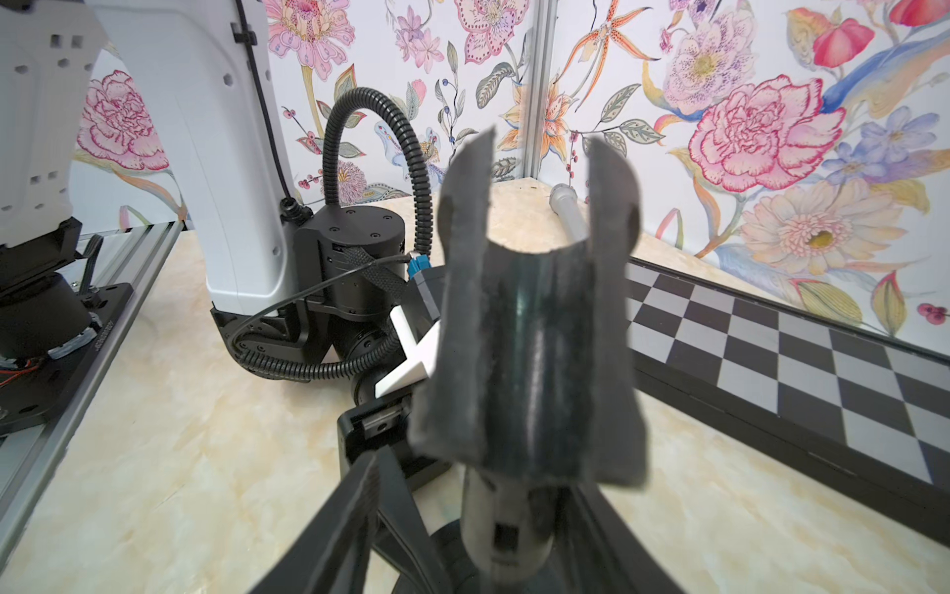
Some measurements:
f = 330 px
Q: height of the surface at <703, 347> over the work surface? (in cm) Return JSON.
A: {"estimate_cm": 3.8}
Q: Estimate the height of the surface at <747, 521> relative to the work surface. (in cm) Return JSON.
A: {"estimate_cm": 0.0}
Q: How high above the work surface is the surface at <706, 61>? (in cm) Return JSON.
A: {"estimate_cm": 22.0}
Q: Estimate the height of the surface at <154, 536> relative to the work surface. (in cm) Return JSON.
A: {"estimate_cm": 0.0}
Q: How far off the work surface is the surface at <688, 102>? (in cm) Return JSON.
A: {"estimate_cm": 17.4}
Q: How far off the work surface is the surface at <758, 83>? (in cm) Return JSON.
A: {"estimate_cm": 20.1}
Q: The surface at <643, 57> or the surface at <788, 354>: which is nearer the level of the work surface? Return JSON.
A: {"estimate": "surface at <788, 354>"}
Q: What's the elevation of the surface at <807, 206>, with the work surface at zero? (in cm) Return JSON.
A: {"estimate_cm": 9.2}
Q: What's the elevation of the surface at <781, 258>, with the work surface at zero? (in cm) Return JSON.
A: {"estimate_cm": 3.0}
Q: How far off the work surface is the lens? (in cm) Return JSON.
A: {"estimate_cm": 23.9}
